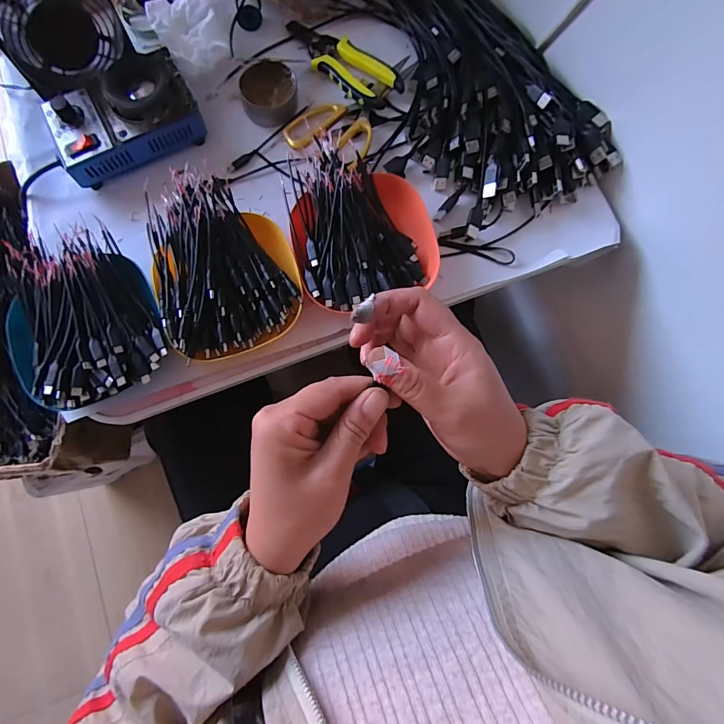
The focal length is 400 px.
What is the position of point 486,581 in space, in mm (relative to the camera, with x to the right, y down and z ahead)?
(69, 124, 241)

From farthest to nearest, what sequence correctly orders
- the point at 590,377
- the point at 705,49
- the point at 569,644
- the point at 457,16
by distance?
the point at 590,377, the point at 457,16, the point at 705,49, the point at 569,644

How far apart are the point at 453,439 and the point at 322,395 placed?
0.281 ft

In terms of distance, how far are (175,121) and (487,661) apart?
51.2 centimetres

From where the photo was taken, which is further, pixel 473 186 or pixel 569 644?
pixel 473 186

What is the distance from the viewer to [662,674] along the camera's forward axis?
0.186 meters

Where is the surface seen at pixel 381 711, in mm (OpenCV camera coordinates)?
(8, 172, 206)

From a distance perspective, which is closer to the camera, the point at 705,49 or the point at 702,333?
the point at 705,49

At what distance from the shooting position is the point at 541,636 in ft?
0.696

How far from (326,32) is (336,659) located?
0.618 meters

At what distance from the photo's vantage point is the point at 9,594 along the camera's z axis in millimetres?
794

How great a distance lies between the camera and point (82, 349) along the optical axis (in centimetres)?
33.8

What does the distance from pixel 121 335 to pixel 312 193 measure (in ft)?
0.748

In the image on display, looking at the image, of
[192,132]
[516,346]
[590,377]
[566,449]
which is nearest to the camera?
[566,449]

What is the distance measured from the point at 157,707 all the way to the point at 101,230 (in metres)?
0.386

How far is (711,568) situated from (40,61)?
726mm

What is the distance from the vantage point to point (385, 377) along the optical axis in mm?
242

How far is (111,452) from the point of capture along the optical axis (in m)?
0.558

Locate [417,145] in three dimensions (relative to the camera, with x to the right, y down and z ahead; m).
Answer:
(0.058, -0.239, 0.446)

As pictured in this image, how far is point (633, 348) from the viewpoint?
513 mm

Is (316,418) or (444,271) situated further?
(444,271)

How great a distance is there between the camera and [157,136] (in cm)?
40.3

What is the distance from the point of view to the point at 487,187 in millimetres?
422
